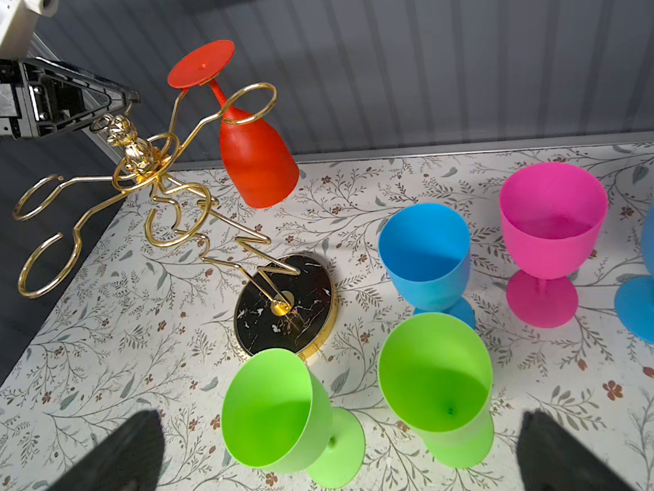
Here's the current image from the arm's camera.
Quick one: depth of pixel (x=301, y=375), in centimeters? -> It's 35.5 cm away.
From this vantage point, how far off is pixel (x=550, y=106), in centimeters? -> Around 53.5 cm.
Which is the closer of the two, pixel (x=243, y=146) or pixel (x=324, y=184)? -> That would be pixel (x=243, y=146).
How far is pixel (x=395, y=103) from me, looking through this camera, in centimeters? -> Depth: 60.8 cm.
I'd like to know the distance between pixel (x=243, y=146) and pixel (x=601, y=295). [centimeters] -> 43.9 cm or so.
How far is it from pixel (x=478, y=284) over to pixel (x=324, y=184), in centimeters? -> About 31.6 cm, straight-line.
